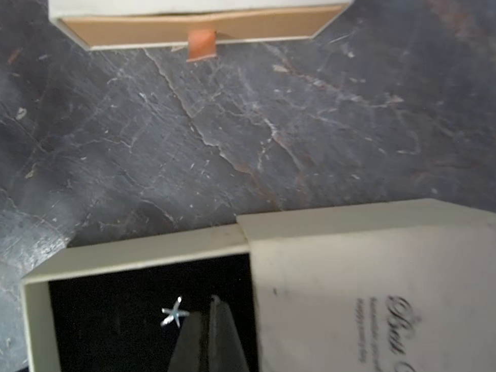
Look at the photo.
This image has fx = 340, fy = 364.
The left/right gap between the gripper fingers and the tiny silvery star-shaped earring measures 1.2 cm left.
Along the tool axis, the tiny silvery star-shaped earring sits beyond the tool tip by 2.0 cm.
